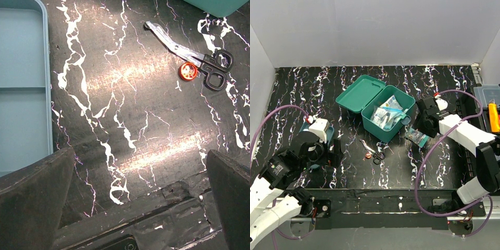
Does the TCP fall short of the blue-teal divided plastic tray at (14,52) after 40 cm along its heading? no
The blue-teal divided plastic tray at (14,52) sideways from the fingers: how far in cm? Use a full sentence. Measured left/right from the fingertips, the blue-teal divided plastic tray at (14,52) sits 15.9 cm left.
